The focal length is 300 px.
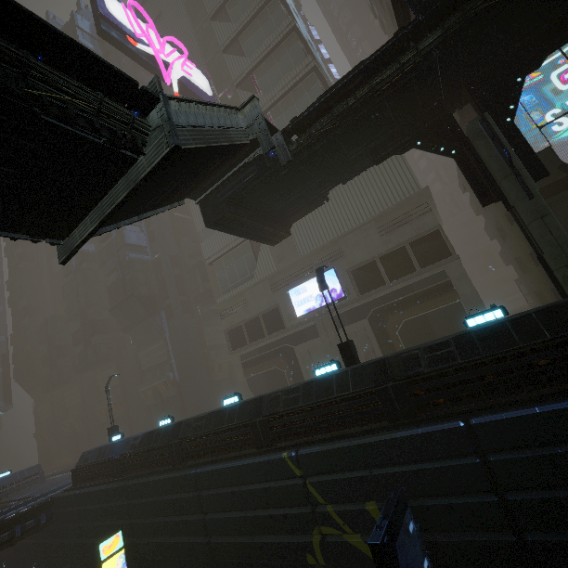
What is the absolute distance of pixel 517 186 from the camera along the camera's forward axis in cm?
1039

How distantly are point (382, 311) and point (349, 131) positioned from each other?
1580cm

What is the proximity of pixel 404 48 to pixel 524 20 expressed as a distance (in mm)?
4113

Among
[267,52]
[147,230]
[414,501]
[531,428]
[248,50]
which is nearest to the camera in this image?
[531,428]

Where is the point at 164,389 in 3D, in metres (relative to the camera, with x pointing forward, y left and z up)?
(37.53, 15.05, -13.24)

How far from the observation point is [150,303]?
39220 mm

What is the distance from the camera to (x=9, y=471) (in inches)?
1234

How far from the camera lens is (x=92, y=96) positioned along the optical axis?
5468 mm

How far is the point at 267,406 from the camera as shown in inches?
511

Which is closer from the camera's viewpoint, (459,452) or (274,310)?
(459,452)

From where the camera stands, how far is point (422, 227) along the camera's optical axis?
76.1 feet

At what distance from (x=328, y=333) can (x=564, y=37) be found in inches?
863

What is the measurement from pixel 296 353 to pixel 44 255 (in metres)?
63.1

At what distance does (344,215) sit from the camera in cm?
2683

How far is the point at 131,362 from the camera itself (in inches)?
1689

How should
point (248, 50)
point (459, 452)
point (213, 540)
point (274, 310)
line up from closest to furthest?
1. point (459, 452)
2. point (213, 540)
3. point (274, 310)
4. point (248, 50)

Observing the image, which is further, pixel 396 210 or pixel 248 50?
pixel 248 50

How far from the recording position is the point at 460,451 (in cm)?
843

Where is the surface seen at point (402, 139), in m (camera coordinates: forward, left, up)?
(13.27, -5.30, 6.49)

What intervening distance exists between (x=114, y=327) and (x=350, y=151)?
148 ft

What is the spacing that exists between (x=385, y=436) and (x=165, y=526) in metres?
12.7

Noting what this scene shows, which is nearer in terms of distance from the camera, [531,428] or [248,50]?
[531,428]

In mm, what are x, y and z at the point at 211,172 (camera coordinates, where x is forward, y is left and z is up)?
(12078, 2988, 4582)
